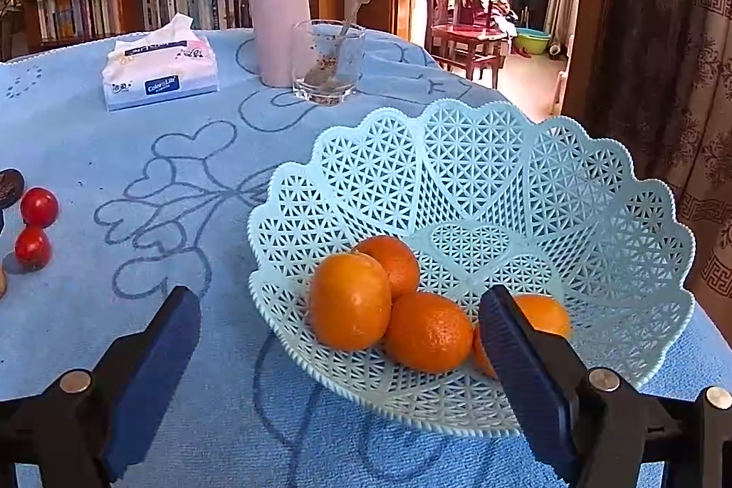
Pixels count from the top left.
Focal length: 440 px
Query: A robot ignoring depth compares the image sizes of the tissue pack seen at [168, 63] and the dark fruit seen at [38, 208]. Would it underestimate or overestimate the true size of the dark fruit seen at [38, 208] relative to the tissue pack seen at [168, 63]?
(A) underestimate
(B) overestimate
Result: (B)
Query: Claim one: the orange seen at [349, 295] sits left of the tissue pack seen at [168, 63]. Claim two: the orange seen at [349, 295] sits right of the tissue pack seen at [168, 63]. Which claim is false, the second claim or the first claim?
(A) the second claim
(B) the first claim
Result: (B)
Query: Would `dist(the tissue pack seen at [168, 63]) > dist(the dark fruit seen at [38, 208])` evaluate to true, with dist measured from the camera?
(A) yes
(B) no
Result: (A)
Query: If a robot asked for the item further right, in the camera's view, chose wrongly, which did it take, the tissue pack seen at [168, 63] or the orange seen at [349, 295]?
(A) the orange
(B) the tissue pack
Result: (B)
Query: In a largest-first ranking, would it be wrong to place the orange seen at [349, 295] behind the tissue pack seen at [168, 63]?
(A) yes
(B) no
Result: (B)
